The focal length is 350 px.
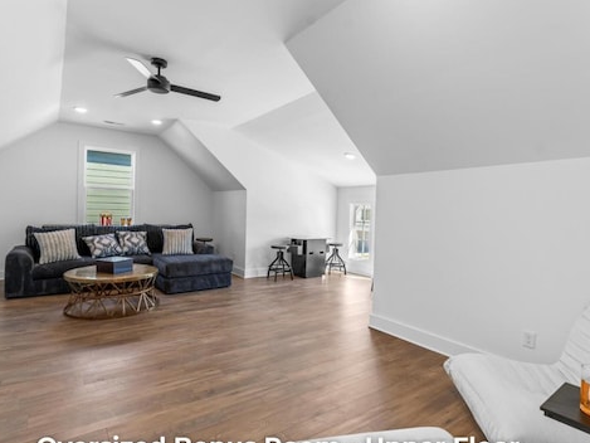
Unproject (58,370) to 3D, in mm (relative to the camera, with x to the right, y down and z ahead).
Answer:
(-1733, 1088, 2462)

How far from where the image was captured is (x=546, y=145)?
2.43 meters

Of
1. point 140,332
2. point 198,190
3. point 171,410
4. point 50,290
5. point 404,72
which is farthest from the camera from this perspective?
point 198,190

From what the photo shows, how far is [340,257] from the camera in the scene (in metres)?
7.30

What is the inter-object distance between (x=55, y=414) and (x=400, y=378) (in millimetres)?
2247

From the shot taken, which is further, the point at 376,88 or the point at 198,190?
the point at 198,190

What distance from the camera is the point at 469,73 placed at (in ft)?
7.51

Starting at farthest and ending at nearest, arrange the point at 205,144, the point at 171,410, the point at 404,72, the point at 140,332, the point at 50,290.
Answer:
the point at 205,144
the point at 50,290
the point at 140,332
the point at 404,72
the point at 171,410

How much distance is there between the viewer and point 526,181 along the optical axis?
2632 millimetres

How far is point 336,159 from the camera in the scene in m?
6.00

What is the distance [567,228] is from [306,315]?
261cm

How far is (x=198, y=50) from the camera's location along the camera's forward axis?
10.1 feet

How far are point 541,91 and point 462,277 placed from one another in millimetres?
1515

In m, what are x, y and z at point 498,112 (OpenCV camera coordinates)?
(1.38, -0.74, 2.42)

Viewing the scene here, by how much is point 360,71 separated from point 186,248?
4359 millimetres

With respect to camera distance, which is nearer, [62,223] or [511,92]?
[511,92]

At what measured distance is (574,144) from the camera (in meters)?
2.32

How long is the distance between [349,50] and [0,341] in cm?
378

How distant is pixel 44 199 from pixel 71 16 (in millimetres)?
4057

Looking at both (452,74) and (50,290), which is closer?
(452,74)

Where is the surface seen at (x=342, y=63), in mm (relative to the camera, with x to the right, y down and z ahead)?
(363, -1223, 2688)

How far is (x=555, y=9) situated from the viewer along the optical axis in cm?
179

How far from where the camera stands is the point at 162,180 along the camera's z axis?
6.59m
